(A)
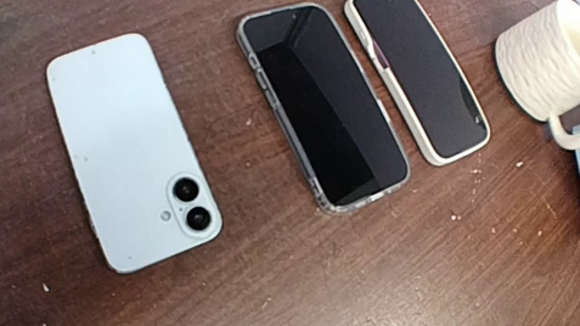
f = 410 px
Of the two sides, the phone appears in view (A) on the left.
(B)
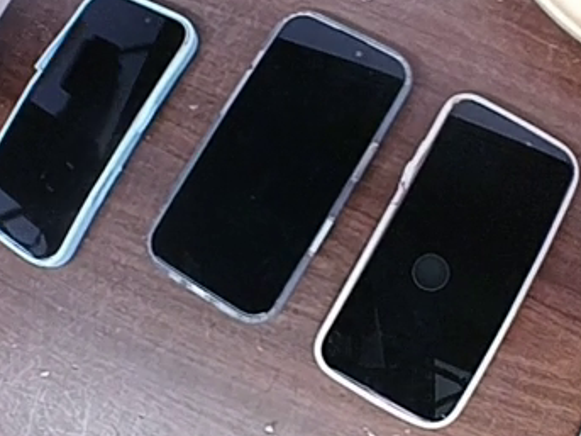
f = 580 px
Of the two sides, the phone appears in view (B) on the right.
